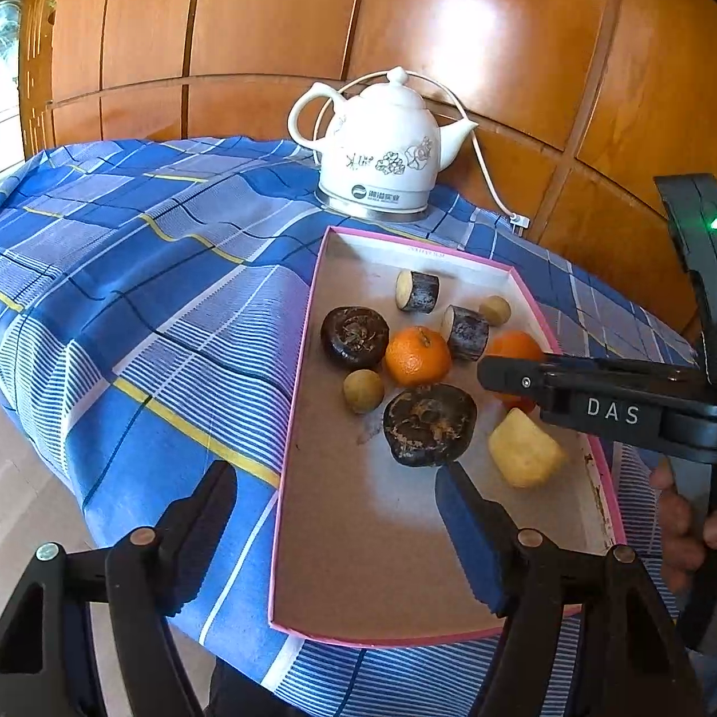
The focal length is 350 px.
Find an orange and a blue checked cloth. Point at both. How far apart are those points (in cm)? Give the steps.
Orange: at (418, 356), depth ≈ 19.5 cm
Blue checked cloth: at (126, 292), depth ≈ 22.1 cm
Offset in the image plane ≈ 20.7 cm
Depth offset = 22.1 - 19.5 = 2.6 cm
Straight-line distance = √(offset in the image plane² + depth offset²) = √(20.7² + 2.6²) = 20.9 cm
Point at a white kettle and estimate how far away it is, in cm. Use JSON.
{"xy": [383, 147], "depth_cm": 33.2}
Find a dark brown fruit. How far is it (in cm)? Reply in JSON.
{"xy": [428, 423], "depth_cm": 16.8}
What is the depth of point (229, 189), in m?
0.381
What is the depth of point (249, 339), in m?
0.224
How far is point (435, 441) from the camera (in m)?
0.161
